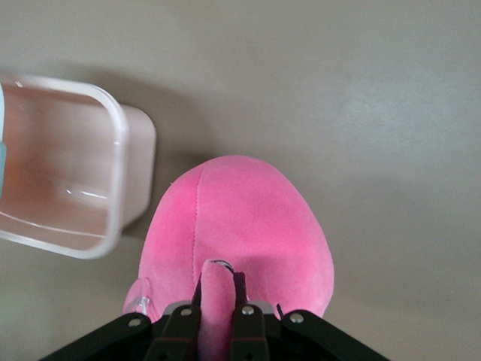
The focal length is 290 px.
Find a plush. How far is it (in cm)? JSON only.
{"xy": [233, 210], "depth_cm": 18.7}
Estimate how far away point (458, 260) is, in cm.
44.1
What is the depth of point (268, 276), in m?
0.168
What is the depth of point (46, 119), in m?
0.534
